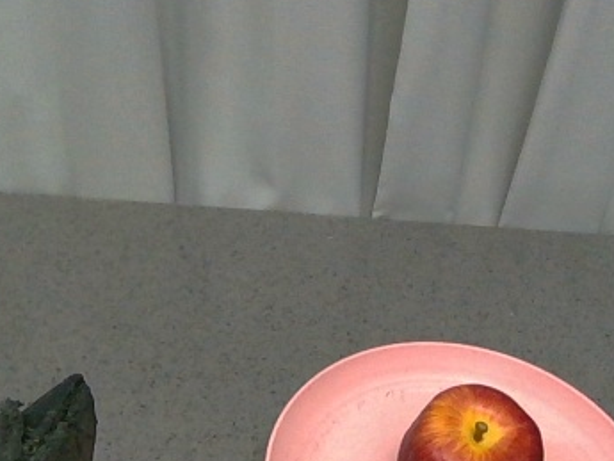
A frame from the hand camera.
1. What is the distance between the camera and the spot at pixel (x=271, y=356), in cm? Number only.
53.2
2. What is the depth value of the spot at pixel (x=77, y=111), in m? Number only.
0.700
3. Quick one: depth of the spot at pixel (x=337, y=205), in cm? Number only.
73.2
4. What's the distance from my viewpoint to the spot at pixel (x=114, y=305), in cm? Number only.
58.2
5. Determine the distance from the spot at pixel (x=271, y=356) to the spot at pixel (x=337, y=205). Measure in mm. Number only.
241
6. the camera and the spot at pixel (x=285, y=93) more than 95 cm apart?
nope
